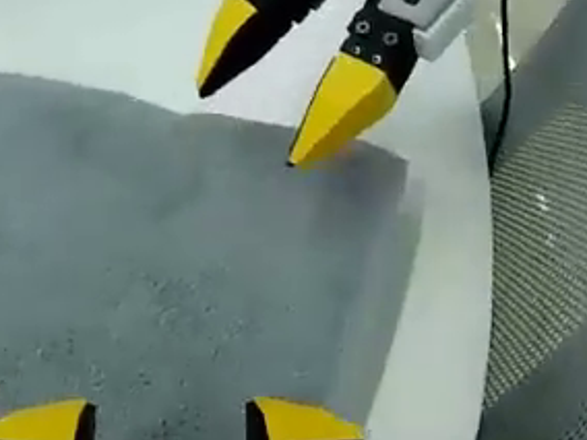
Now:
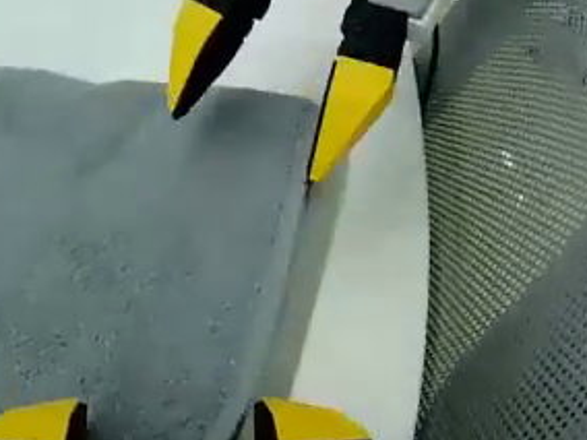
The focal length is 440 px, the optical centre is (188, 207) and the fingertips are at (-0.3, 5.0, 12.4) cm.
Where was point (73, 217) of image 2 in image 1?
[154, 250]
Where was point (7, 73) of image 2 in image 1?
[77, 90]
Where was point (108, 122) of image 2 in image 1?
[189, 156]
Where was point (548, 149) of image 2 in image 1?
out of view
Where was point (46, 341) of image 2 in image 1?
[129, 381]
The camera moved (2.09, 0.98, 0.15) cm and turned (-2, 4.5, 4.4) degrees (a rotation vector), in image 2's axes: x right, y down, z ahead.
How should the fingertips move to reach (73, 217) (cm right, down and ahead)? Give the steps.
Same point in image 1: (154, 250)
Lens distortion: small
Without the rotation = (154, 250) rotated by (2, -4.5, -4.4) degrees = (122, 239)
Disparity in x = 122 - 73 = 49 px
Pixels from centre = 122 - 188 = -66 px
Depth = (focal length · move right - pixels from centre · move ahead) / disparity = (440 · 2.09 - (-66) · 0.15) / 49 = (919.6 - (-9.9)) / 49 = 929.5 / 49 = 19.0 cm
Right of the camera ≈ -5.1 cm
Down from the camera ≈ 0.5 cm
From the fingertips = (right, down, depth) - fingertips = (-5.1, 0.5, 19.0) - (-0.3, 5.0, 12.4) = (-4.8, -4.5, 6.6) cm
Between the fingers? no
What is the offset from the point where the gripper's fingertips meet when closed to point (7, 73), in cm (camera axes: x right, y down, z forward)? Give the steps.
Same point in image 1: (77, 90)
Lens distortion: too large to triangulate
Estimated depth ≈ 26.4 cm
Right of the camera ≈ -12.0 cm
Down from the camera ≈ -8.9 cm
From the fingertips = (right, down, depth) - fingertips = (-12.0, -8.9, 26.4) - (-0.3, 5.0, 12.4) = (-11.7, -13.9, 14.0) cm
Between the fingers? no
